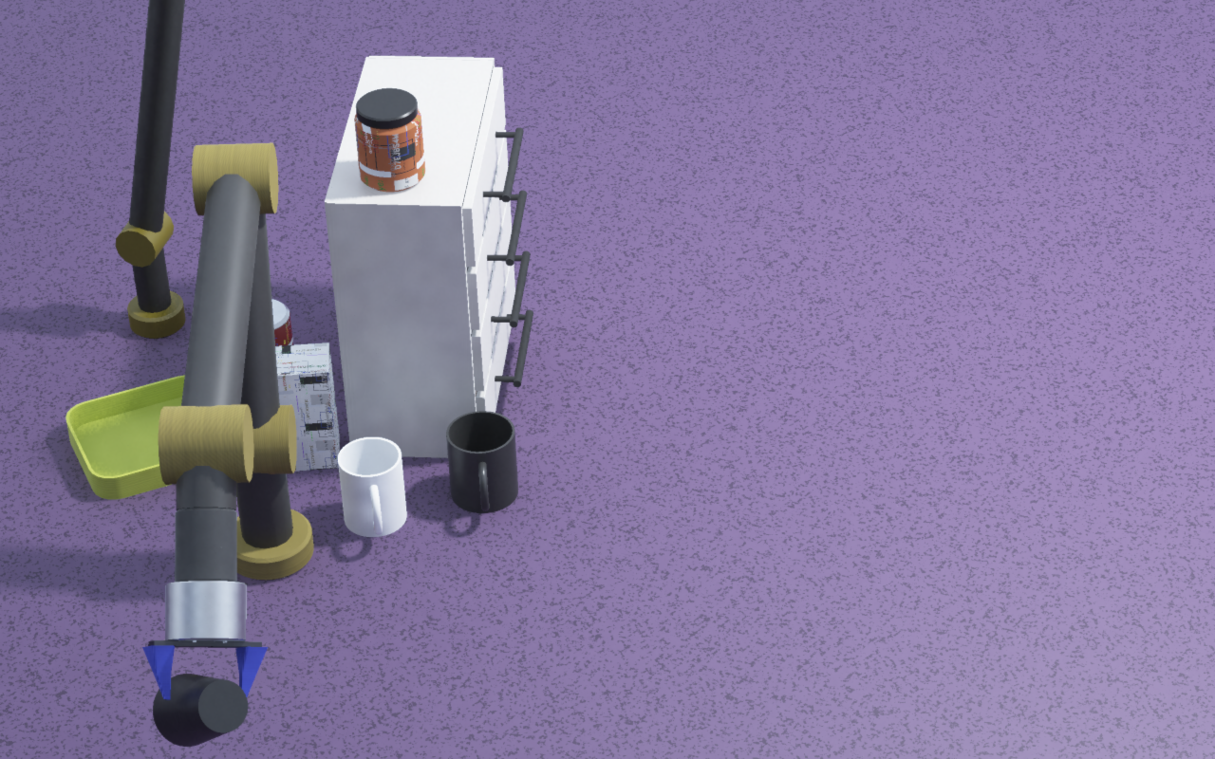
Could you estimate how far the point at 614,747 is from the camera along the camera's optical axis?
10.825ft

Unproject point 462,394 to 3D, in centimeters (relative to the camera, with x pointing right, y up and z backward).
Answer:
(-18.4, -1.9, -366.5)

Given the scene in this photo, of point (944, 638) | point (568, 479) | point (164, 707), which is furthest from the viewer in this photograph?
point (568, 479)

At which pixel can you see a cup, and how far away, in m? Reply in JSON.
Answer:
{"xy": [198, 709], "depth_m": 2.969}

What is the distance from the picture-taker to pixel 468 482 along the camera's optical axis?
3613mm

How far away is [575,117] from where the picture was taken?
4.382m

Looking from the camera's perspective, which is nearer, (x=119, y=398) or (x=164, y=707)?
(x=164, y=707)

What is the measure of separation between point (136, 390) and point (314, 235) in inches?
17.74

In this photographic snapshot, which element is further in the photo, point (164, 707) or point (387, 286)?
point (387, 286)

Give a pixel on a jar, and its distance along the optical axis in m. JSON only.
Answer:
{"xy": [389, 139], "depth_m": 3.468}

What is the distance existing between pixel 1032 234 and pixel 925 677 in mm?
938

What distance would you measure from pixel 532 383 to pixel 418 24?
980mm

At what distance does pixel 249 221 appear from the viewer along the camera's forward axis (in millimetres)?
3287

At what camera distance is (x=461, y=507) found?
3646 millimetres

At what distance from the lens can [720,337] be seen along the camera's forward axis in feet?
12.870

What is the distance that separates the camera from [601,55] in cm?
452.5

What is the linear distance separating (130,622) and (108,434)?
37.6 centimetres

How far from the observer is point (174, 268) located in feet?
13.419

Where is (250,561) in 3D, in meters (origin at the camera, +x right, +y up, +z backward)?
(-0.436, -0.222, -3.529)
